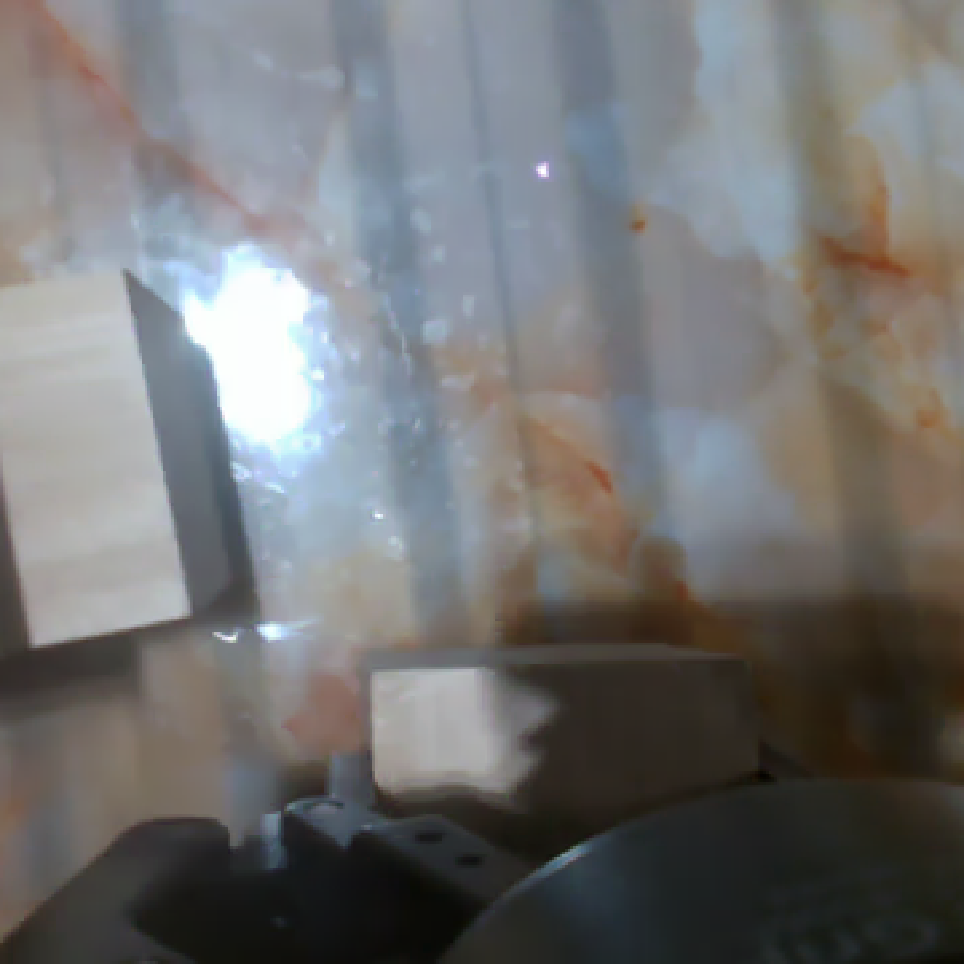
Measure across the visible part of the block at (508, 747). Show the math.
Real size ≈ 5.8 cm
Opposite edges: (374, 753), (757, 736)
Size in the image = sqrt((757 - 374)^2 + (753 - 736)^2) = 383 px
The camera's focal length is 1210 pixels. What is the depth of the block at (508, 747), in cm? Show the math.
Distance = focal length * real size / size in the image = 1210 * 5.8 / 383 = 18.3 cm
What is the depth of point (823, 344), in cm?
25.2
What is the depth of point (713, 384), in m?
0.253
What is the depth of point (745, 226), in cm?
25.2
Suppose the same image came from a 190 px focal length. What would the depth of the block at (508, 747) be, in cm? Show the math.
Distance = focal length * real size / size in the image = 190 * 5.8 / 383 = 2.9 cm
